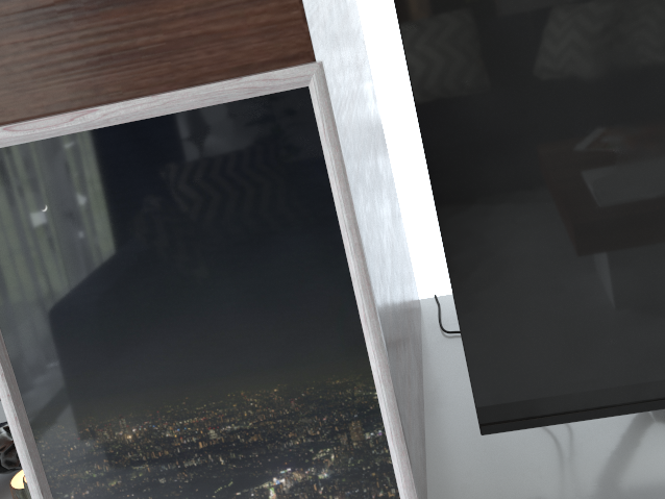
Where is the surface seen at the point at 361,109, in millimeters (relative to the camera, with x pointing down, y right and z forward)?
(-226, 47, 1477)

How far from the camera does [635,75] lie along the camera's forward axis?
3.84 feet

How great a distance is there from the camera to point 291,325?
1.15 metres

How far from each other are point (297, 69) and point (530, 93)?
1.10 ft

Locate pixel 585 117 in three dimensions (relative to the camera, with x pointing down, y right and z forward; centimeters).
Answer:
(-17, 33, 120)

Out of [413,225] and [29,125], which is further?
[413,225]

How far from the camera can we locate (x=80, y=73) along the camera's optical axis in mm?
1070

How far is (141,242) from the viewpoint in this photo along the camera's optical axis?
1.13 meters

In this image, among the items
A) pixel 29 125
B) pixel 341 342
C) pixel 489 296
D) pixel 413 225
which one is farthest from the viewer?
pixel 413 225

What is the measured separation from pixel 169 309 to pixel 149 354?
67 millimetres

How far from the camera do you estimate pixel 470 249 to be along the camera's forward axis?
1279 millimetres

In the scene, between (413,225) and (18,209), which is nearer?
(18,209)

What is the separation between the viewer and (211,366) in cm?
118

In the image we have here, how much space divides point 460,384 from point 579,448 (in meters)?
0.29

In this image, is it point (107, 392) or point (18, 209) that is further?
point (107, 392)

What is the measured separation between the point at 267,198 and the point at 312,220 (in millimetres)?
60

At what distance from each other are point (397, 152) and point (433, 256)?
0.33 meters

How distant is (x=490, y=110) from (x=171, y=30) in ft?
1.41

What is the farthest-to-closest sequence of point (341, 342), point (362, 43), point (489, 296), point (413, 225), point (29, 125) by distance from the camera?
point (413, 225) > point (362, 43) > point (489, 296) > point (341, 342) > point (29, 125)

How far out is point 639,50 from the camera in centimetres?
116

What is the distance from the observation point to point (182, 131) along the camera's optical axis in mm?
1080

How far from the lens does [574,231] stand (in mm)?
1257

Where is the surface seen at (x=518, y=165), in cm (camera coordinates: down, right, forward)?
(-11, 25, 123)
